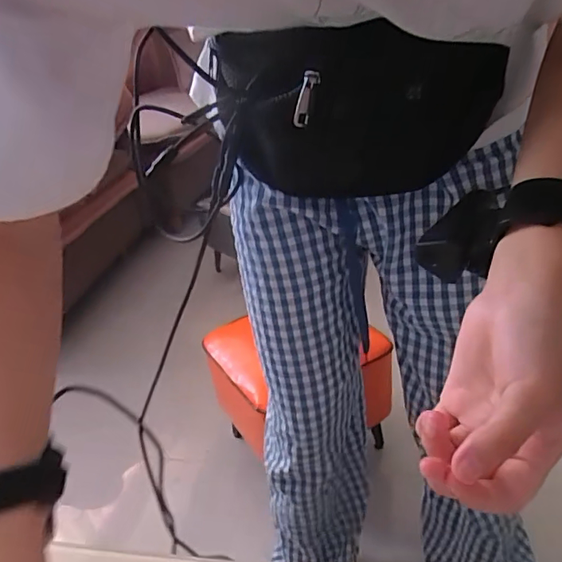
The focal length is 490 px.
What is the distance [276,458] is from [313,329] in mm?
206

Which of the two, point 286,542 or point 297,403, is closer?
point 297,403

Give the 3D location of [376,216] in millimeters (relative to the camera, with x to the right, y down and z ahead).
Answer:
(91, -61, 462)

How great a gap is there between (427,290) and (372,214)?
9.4 cm

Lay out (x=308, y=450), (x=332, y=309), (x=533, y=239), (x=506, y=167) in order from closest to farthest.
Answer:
(x=533, y=239)
(x=506, y=167)
(x=332, y=309)
(x=308, y=450)

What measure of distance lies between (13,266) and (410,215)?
0.338 meters

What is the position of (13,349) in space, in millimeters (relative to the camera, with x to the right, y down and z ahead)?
(-158, 40, 289)

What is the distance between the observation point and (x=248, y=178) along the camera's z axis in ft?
1.529

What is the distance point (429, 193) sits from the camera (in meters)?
0.462

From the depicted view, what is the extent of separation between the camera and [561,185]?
278mm

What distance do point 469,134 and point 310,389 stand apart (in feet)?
0.978

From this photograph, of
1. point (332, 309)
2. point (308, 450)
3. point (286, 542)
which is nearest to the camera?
point (332, 309)

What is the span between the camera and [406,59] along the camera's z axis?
36.3cm

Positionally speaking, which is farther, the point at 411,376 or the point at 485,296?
the point at 411,376

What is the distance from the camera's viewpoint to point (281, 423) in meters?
0.571

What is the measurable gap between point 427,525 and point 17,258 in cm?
69.7

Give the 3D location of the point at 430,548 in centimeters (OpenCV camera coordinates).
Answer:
(22.0, 39.4, 71.9)

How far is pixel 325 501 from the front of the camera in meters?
0.655

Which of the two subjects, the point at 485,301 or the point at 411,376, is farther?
the point at 411,376

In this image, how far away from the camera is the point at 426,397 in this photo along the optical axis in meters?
0.569

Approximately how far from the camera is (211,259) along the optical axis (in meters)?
1.819

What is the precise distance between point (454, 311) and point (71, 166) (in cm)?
36.9

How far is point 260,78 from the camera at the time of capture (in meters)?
0.392
